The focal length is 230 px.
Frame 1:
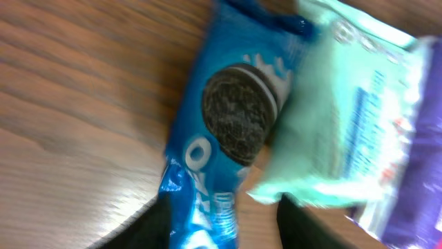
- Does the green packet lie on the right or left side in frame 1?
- right
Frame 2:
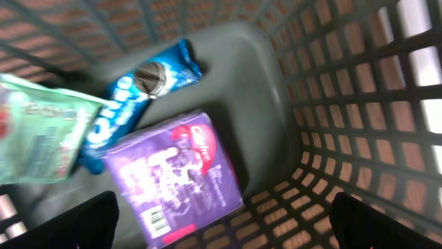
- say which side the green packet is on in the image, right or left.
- left
